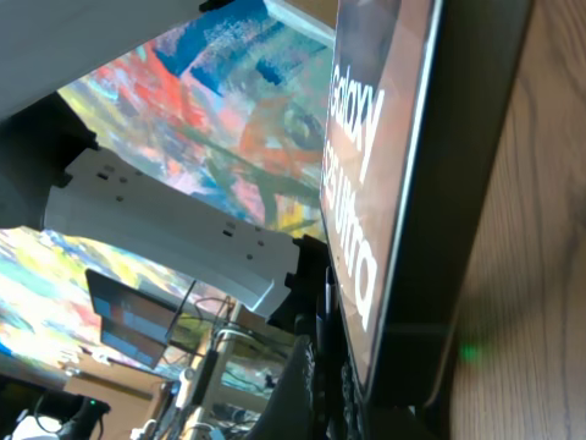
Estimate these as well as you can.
<question>Judge whether pixel x=303, y=356 lies more than 4 centimetres away from the camera. Answer yes or no.</question>
<answer>yes</answer>
<question>Can you tell me which is farther away, pixel x=200, y=196 or pixel x=481, y=323?</question>
<answer>pixel x=200, y=196</answer>
<question>Depth estimate for pixel x=133, y=406, please. I need it in centimetres.</question>
<answer>350.4 centimetres</answer>
